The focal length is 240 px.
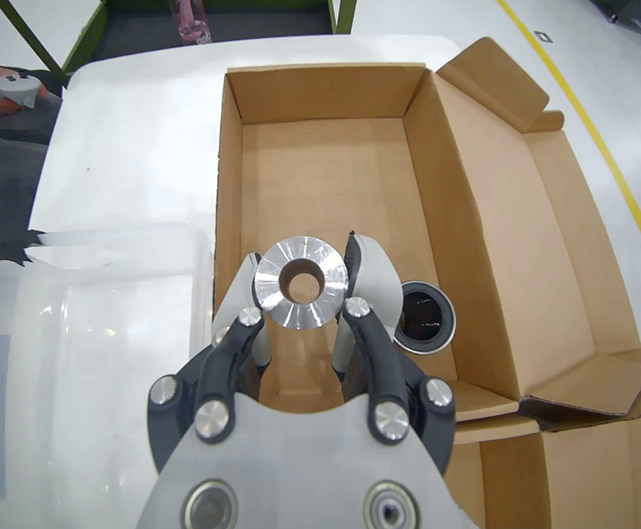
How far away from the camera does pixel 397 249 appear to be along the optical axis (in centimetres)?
25.0

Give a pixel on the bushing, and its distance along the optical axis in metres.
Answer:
(425, 321), 0.180 metres

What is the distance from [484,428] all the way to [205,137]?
1.267ft

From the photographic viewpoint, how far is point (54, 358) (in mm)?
216

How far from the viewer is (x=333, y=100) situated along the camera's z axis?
0.883 feet

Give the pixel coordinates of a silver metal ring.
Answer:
(301,289)

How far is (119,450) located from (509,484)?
1.090 feet

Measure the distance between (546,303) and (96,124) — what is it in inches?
21.66

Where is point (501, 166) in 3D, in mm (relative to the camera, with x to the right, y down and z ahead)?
(200, -94, 240)

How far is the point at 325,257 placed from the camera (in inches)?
4.37

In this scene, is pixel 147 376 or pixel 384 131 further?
pixel 384 131

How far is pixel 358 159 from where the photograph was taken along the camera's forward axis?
0.28 meters

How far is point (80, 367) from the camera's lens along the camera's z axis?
21.6 centimetres

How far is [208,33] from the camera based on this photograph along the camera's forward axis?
22.23 inches

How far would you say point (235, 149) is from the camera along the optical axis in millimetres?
252

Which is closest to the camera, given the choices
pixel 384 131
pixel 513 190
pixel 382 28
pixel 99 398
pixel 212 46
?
pixel 99 398

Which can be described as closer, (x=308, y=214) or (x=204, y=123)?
(x=308, y=214)

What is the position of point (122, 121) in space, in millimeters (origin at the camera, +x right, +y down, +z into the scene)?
(-247, -174, 297)

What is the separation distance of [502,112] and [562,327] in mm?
265
